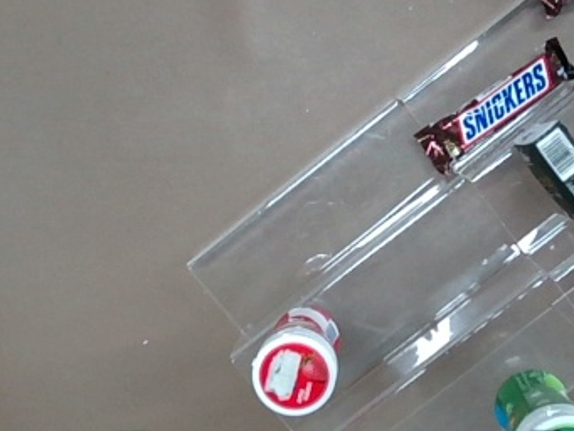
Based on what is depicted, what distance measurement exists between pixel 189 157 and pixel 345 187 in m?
0.14

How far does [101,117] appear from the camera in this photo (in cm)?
60.0

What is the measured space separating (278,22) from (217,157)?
0.414 feet

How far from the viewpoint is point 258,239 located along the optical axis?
0.59 meters

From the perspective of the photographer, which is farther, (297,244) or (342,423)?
(297,244)

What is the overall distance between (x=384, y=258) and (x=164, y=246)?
0.19 metres

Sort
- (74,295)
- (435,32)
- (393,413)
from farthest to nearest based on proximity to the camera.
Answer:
(74,295) → (435,32) → (393,413)

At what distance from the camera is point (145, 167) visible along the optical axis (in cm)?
59.9

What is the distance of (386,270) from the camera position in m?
0.58

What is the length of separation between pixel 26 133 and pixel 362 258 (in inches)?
12.01

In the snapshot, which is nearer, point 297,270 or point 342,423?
point 342,423

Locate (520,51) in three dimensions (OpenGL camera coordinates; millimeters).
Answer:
(197, 140, -544)

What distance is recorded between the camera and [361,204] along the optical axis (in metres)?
0.58

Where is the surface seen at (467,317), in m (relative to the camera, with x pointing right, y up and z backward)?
(0.140, -0.080, -0.510)

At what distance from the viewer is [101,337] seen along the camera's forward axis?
62.2cm

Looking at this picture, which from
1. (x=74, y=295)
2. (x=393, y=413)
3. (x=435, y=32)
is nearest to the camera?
(x=393, y=413)

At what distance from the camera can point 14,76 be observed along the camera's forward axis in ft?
1.99

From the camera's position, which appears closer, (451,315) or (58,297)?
(451,315)

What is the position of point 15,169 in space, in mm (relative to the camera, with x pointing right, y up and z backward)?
(-228, 40, -614)

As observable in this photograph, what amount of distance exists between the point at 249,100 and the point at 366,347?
0.24m

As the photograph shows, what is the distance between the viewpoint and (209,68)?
0.58m

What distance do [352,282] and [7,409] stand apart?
0.33 metres

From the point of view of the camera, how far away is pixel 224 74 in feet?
1.92
